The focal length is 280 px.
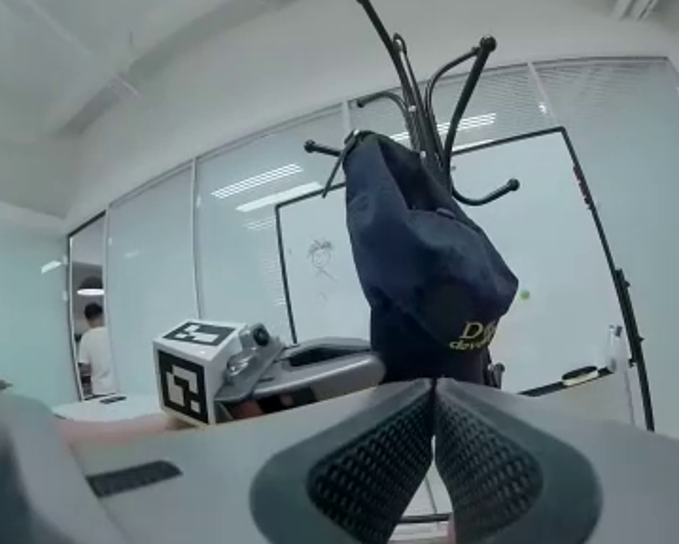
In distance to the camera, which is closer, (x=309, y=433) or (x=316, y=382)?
(x=309, y=433)

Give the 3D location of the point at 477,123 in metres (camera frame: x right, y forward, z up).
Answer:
(0.662, 1.217, 0.768)

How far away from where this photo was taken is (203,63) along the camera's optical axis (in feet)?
6.506

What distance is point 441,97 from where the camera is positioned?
132.4 centimetres

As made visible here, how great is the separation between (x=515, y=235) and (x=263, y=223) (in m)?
1.274

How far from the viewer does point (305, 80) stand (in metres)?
1.607

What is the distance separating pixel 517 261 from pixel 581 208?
0.980 feet

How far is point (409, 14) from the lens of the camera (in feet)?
4.587

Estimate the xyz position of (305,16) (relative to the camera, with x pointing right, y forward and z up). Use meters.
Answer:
(-0.381, 1.677, 1.792)

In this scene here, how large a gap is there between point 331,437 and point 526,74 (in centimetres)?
183.4

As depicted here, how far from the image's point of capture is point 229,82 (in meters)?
1.837

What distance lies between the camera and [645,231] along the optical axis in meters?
0.836

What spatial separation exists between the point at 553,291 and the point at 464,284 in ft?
2.666

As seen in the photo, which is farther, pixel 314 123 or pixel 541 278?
pixel 314 123

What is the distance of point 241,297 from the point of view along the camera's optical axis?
1608 mm

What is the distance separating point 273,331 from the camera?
1.512 meters

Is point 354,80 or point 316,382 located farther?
point 354,80
